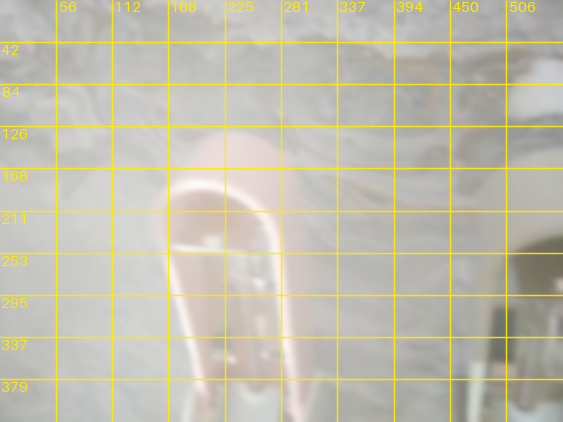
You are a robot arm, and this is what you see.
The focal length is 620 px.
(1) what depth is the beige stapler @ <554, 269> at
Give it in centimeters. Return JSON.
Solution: {"value_cm": 8.4}
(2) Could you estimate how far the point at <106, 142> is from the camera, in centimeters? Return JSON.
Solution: {"value_cm": 18.2}
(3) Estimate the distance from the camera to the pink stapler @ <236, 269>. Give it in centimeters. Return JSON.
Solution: {"value_cm": 11.2}
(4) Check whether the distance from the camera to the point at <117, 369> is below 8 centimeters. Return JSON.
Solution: {"value": false}
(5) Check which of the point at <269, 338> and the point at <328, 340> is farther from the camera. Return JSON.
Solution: {"value": "point at <328, 340>"}
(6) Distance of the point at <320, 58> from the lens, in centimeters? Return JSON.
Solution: {"value_cm": 17.5}
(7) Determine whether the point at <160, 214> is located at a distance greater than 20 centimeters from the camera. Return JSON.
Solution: {"value": false}
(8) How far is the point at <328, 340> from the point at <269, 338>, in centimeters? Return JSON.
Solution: {"value_cm": 3.4}
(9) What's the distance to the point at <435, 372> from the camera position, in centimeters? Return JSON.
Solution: {"value_cm": 14.4}
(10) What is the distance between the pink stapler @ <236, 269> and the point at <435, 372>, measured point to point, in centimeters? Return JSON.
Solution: {"value_cm": 6.1}
